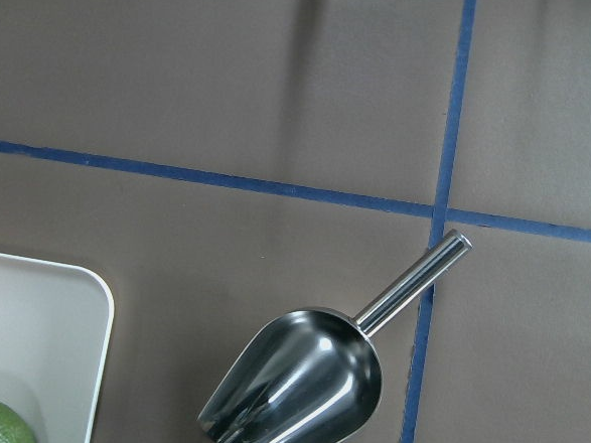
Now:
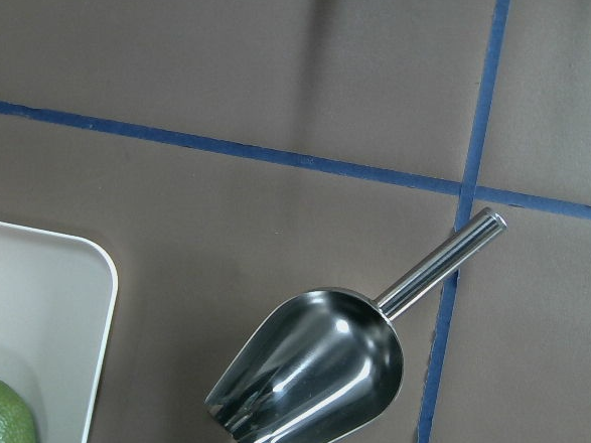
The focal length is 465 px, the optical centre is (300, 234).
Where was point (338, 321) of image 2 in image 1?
[322, 339]
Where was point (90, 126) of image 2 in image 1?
[86, 162]
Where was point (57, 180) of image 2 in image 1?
[57, 213]
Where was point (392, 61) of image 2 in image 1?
[365, 96]
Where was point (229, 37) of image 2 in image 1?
[214, 78]
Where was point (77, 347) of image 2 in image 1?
[76, 371]
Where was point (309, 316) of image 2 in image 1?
[294, 335]
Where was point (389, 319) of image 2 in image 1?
[367, 336]
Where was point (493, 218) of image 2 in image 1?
[459, 240]
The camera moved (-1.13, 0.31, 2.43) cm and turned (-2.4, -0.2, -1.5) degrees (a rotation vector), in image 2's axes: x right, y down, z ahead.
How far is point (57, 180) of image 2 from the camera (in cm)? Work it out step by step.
In image 1: (57, 213)
Lens distortion: small
Corrected for the turn = (57, 213) rotated by (2.4, 0.2, 1.5) degrees = (59, 187)
Parallax in y = 187 - 180 = 7 px, too small to triangulate
Estimated depth ~ 35.6 cm
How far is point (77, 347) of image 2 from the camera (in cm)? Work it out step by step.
In image 1: (76, 371)
Lens distortion: small
Corrected for the turn = (76, 371) rotated by (2.4, 0.2, 1.5) degrees = (77, 344)
Parallax in y = 344 - 347 = -3 px, too small to triangulate
Estimated depth ~ 34.8 cm
